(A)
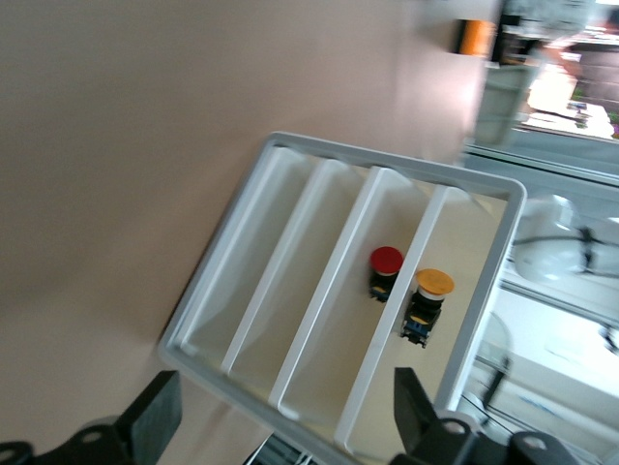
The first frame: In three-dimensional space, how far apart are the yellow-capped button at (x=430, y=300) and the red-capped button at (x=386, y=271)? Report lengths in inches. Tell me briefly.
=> That's roughly 3.0in.
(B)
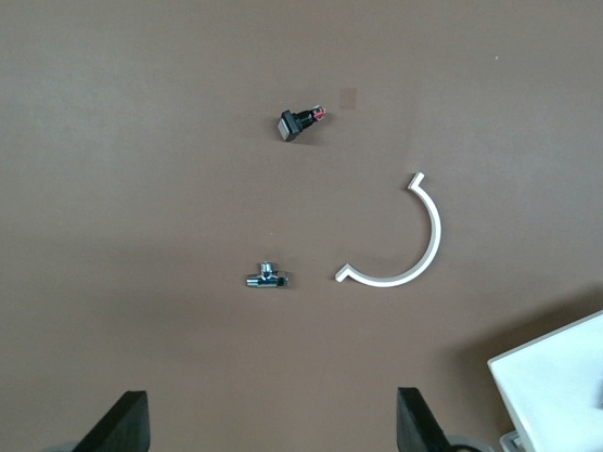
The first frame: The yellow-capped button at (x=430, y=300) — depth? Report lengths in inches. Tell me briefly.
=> Looks like 13.9in.
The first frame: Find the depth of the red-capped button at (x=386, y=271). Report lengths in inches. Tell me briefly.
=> The red-capped button at (x=386, y=271) sits about 16.6in away.
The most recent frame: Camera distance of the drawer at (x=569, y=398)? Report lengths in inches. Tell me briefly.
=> That's 21.4in.
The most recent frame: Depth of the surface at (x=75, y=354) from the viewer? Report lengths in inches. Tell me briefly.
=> It's roughly 25.8in from the lens.
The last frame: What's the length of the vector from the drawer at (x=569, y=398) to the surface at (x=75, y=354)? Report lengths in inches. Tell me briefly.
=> That's roughly 28.5in.
